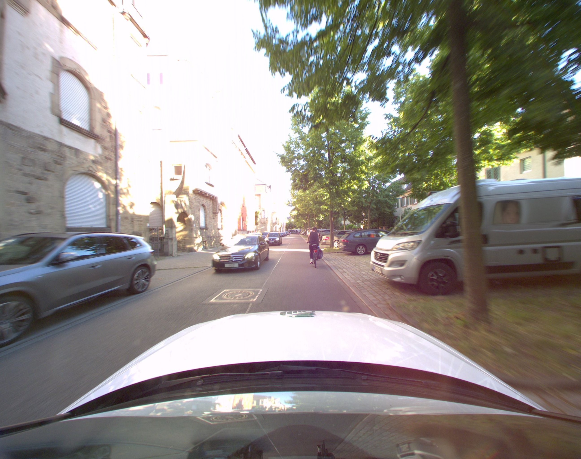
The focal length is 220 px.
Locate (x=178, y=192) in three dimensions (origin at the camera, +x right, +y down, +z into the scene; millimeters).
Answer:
(-9059, -2758, 17028)

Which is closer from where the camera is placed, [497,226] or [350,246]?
[497,226]

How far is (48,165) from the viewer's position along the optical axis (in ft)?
23.5

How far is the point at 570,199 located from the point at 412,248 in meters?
3.59

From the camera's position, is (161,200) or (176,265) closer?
(176,265)

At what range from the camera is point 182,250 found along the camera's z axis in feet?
55.2

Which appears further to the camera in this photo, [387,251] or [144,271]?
[144,271]

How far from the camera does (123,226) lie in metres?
10.2

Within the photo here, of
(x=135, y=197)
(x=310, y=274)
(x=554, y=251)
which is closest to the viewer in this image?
(x=554, y=251)

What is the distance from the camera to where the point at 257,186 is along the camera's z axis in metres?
59.5

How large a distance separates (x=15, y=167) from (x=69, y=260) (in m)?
5.17

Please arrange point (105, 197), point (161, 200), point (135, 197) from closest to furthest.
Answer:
point (105, 197)
point (135, 197)
point (161, 200)

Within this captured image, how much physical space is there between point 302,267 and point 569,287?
23.3 ft

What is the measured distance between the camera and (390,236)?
571cm

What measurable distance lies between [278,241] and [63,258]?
20750 mm

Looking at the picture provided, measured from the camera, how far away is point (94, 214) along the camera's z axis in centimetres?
899

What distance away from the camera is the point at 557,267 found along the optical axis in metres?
4.68

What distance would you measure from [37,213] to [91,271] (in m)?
4.83

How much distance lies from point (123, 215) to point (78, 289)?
737cm

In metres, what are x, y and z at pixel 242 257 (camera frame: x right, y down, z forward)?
(-2.09, 1.17, 8.77)

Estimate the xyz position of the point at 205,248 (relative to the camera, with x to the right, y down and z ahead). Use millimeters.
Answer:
(-7902, 1799, 19344)

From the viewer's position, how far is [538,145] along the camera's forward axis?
136 inches

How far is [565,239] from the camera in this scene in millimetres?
4707
